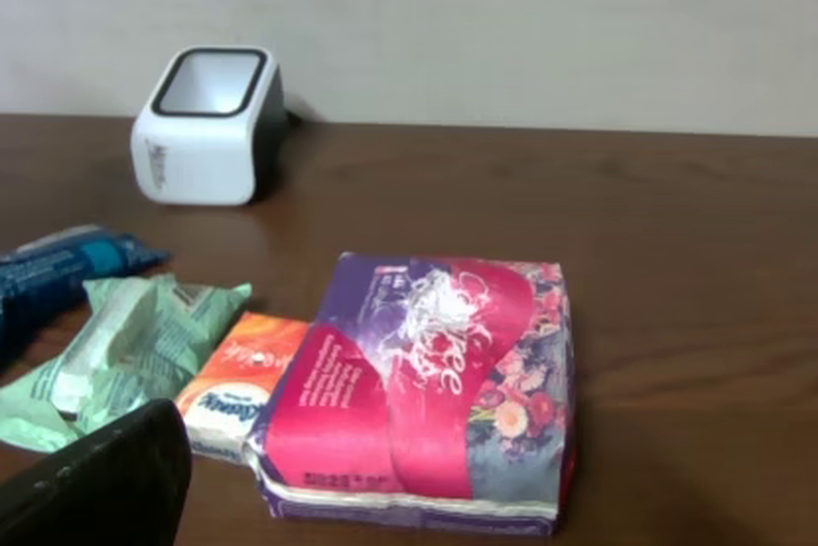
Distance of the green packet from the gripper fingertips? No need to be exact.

25 cm

